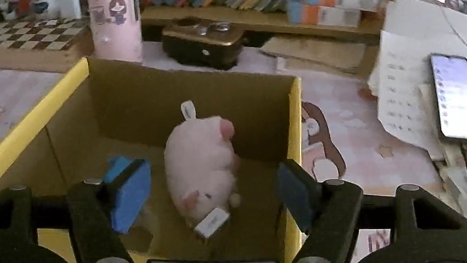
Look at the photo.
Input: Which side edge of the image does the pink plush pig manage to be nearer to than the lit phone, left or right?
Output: Left.
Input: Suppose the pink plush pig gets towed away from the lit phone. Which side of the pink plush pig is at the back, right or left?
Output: Right.
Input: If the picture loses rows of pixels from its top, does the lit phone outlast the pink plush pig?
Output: No.
